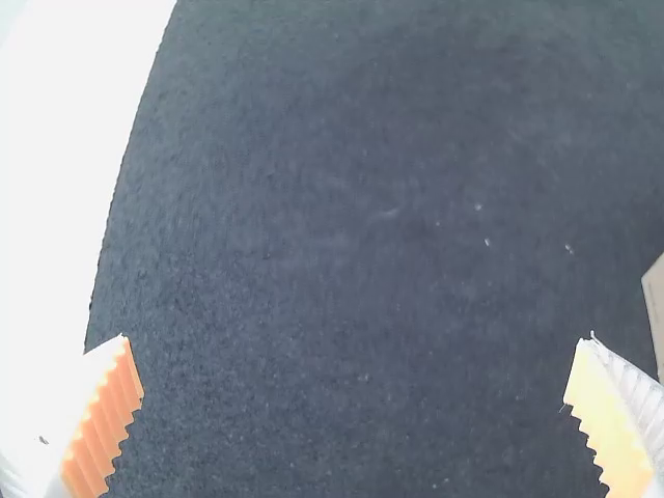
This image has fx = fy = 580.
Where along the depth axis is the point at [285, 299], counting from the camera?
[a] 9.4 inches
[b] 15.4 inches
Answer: b
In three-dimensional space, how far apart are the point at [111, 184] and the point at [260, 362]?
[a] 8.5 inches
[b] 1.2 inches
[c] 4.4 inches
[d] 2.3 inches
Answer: a
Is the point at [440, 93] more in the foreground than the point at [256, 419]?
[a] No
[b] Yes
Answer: a
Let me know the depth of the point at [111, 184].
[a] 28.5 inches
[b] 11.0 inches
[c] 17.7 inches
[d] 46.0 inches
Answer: c
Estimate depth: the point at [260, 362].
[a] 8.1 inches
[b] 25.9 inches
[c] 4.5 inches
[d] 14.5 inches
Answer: d
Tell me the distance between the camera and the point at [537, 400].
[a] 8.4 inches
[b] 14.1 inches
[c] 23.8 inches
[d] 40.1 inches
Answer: b
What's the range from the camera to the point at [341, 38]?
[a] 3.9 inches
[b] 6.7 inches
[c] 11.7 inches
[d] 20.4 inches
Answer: d
